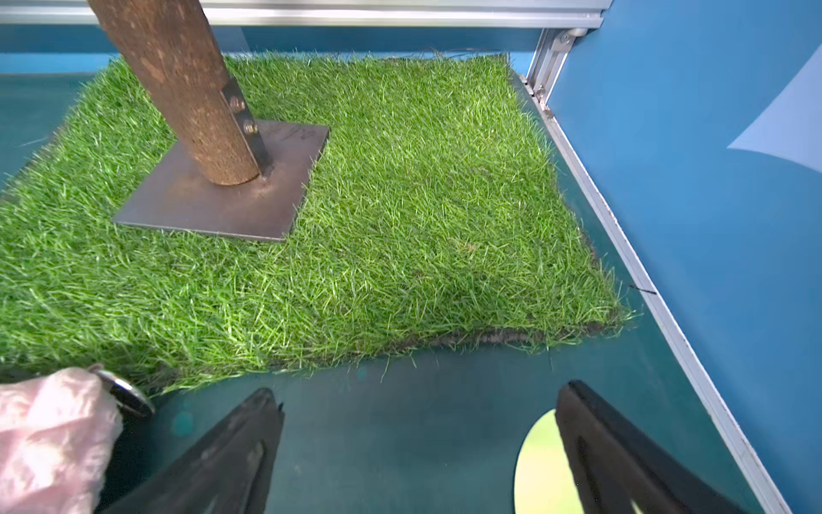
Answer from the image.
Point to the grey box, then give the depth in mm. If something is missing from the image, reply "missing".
missing
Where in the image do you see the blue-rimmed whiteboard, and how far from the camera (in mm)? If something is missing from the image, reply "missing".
missing
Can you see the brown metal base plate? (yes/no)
Yes.
